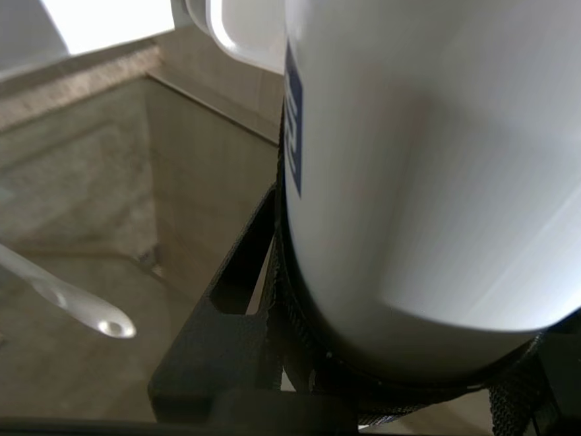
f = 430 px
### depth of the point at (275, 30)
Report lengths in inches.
11.3 inches

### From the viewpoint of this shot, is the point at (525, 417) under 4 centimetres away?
no

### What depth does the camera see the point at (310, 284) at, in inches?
3.0 inches

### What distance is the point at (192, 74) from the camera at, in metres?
0.792 metres

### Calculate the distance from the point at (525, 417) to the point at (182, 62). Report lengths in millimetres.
815 millimetres

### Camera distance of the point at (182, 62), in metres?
0.788 metres

